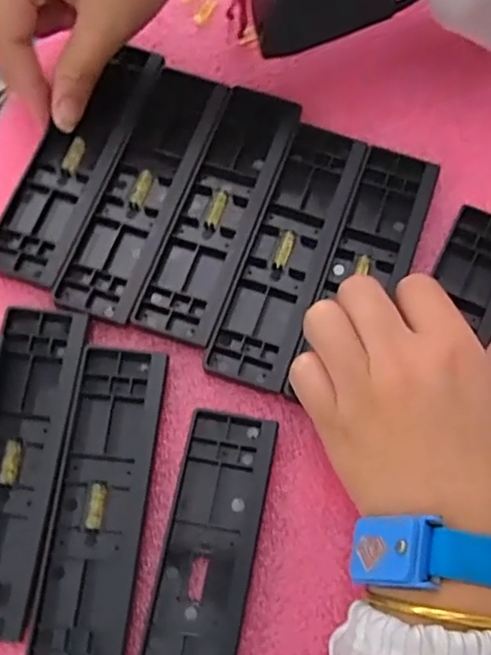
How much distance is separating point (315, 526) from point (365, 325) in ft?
0.318

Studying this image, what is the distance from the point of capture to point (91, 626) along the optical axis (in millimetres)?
251

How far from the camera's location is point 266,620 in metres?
0.257

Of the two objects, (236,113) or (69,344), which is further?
(236,113)

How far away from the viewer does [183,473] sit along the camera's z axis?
28.5 cm

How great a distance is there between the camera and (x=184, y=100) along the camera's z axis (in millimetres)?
389

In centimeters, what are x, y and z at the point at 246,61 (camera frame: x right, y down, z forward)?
(0.2, -15.4, 41.1)

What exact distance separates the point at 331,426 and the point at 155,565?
104 millimetres

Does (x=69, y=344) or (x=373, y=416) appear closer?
(x=373, y=416)

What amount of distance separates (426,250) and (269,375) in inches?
4.56

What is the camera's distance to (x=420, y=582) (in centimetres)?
20.9

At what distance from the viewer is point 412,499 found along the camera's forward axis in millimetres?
232

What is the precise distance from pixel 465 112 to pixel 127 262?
223mm

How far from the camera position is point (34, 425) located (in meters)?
0.296

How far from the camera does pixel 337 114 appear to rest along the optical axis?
0.394 m

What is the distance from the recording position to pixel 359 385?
0.252 m

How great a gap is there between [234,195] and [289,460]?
15.2 cm

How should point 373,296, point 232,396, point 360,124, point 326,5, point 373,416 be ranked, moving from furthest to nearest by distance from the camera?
point 360,124 → point 326,5 → point 232,396 → point 373,296 → point 373,416

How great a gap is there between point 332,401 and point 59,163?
0.694 feet

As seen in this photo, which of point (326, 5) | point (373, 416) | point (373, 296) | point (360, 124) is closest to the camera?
point (373, 416)

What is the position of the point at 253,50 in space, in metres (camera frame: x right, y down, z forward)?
(0.006, -0.160, 0.412)

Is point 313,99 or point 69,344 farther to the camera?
point 313,99

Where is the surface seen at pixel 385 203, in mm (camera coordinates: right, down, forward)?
(79, -64, 357)
